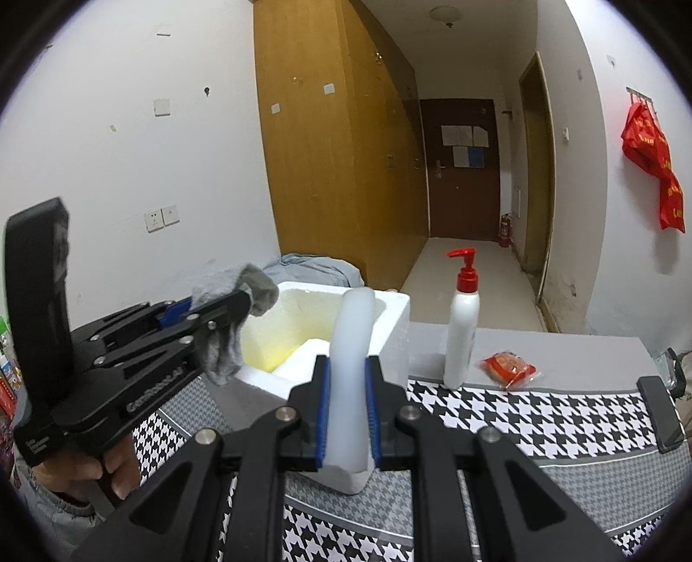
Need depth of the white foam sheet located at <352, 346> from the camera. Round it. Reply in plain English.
The depth is 13 cm.
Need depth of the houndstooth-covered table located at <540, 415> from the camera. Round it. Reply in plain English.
The depth is 26 cm.
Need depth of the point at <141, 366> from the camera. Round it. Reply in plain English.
The depth is 9 cm.
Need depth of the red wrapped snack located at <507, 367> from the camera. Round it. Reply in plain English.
The depth is 33 cm.
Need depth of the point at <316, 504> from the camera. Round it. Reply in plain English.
The depth is 22 cm.
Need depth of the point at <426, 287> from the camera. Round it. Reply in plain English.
The depth is 231 cm.
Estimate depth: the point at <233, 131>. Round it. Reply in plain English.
Looks like 115 cm.
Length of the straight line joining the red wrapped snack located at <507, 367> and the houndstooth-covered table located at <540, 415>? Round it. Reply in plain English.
Just about 9 cm.
